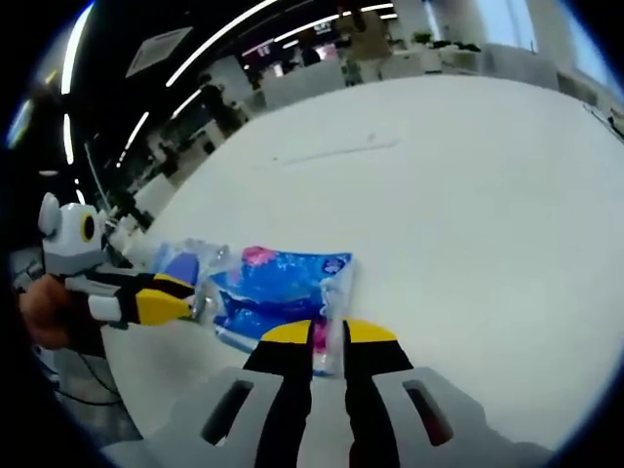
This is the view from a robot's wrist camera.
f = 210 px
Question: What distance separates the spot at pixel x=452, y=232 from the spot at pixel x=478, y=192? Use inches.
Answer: That's roughly 2.7in.

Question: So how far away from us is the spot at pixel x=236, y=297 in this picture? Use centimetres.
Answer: Roughly 16.9cm from the viewpoint.

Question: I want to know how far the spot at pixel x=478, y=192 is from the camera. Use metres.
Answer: I'd estimate 0.175m.

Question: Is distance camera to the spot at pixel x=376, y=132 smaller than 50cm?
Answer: yep

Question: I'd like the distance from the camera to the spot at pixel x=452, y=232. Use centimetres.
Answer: 16.1cm or so.

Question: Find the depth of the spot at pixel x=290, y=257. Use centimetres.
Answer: The depth is 20.8cm.

